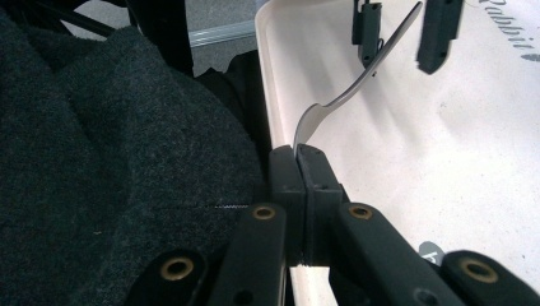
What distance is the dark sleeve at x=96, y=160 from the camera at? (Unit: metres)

0.193 m

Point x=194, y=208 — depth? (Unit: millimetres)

182 mm

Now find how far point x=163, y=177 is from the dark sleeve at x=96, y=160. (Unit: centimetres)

5.2 cm

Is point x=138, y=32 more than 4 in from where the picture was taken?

yes

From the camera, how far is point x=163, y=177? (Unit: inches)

7.4 in

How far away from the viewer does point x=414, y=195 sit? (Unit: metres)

0.182 m

